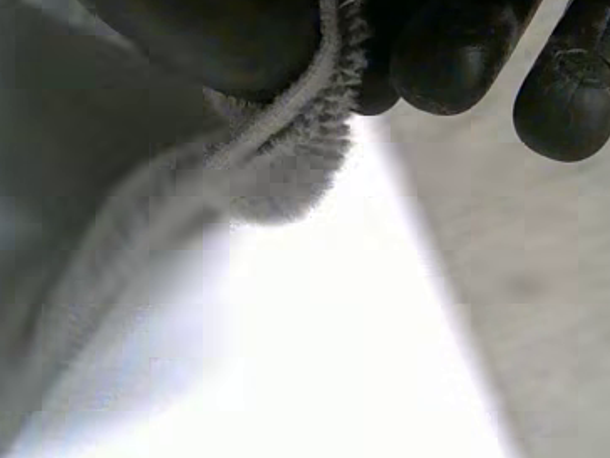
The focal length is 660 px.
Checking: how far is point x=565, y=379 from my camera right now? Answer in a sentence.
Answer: Point x=565, y=379 has a depth from the camera of 57.5 centimetres.
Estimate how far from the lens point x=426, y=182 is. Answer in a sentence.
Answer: The range from the camera to point x=426, y=182 is 63.9 centimetres.
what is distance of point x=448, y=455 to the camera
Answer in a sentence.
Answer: Seen from the camera, point x=448, y=455 lies at a depth of 51.2 centimetres.
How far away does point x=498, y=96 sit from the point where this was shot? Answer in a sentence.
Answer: Point x=498, y=96 is at a depth of 60.3 centimetres.
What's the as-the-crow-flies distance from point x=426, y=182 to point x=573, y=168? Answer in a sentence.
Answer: A string stretched from point x=426, y=182 to point x=573, y=168 would measure 13.9 centimetres.
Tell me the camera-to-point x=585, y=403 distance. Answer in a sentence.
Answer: Point x=585, y=403 is at a depth of 56.6 centimetres.
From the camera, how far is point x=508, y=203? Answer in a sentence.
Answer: The depth of point x=508, y=203 is 59.9 centimetres.
